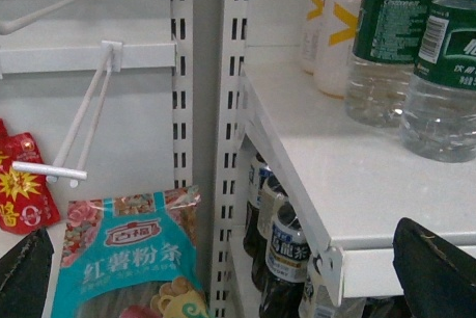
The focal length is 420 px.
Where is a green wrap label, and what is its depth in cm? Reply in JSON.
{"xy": [462, 48], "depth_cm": 28.5}
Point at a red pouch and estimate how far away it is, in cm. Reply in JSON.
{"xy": [22, 200], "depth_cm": 59.2}
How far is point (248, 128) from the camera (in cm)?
50.2
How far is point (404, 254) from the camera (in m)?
0.096
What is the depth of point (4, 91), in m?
0.533
